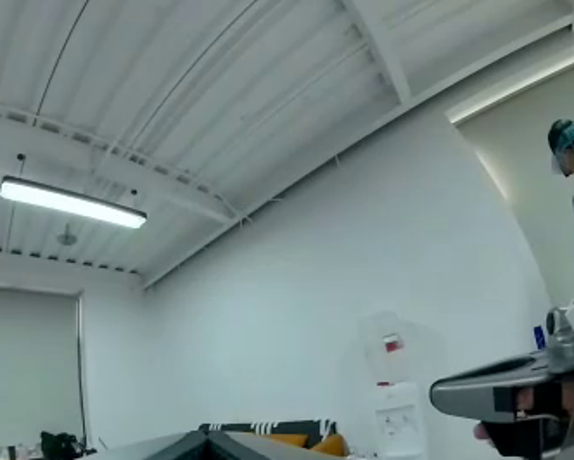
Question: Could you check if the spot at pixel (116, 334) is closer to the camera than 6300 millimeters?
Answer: Yes.

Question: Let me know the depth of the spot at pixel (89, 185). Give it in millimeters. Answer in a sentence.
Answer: In this image, the depth of the spot at pixel (89, 185) is roughly 1962 millimeters.

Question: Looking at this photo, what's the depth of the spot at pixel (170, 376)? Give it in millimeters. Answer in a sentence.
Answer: The depth of the spot at pixel (170, 376) is 2698 millimeters.

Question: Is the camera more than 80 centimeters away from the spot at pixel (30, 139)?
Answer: Yes.

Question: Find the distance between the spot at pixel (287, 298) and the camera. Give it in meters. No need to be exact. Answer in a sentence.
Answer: From the lens, the spot at pixel (287, 298) is about 2.30 meters away.

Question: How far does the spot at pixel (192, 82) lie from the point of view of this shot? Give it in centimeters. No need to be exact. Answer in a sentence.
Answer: The spot at pixel (192, 82) appears at a camera distance of 163 centimeters.

